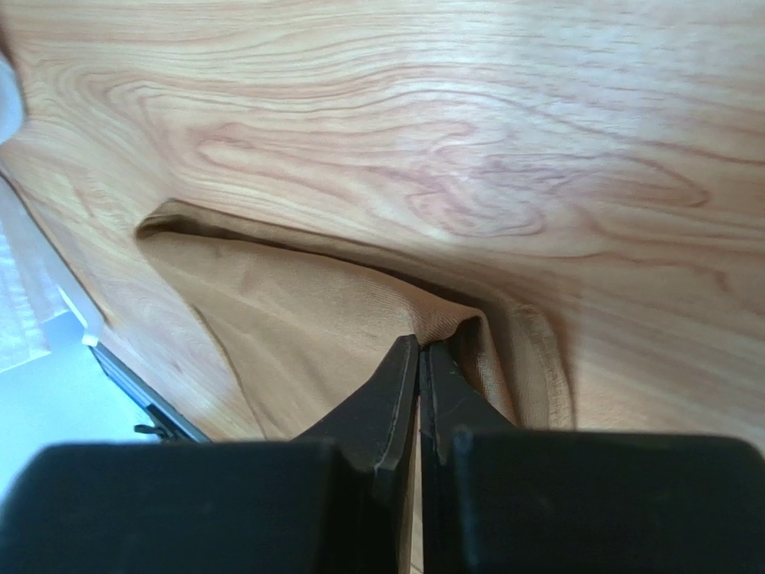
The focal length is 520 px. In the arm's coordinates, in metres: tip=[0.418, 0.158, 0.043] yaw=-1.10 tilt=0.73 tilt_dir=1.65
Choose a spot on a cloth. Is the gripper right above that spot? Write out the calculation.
Cloth: pixel (306, 300)
Where the gripper would land: (447, 318)
Error right in the image ≈ -0.071 m
Error up in the image ≈ -0.025 m, after correcting for the viewing angle (in raw pixels, the point is above the landing spot)
Image right, in the arm's axes = (cos(yaw), sin(yaw)) = (cos(-1.10), sin(-1.10)) = (0.454, -0.891)
Image up, in the arm's axes = (-sin(yaw), cos(yaw)) = (0.891, 0.454)
Move = error right × image right + error up × image up = -0.071 × (0.454, -0.891) + (-0.025) × (0.891, 0.454) = (-0.055, 0.052) m
Target = tip + move = (0.418, 0.158) + (-0.055, 0.052) = (0.363, 0.210) m
Distance to move = √((-0.055)² + 0.052²) = 0.076 m
Lined up (within 0.02 m)? 0.076 ≥ 0.02, so no
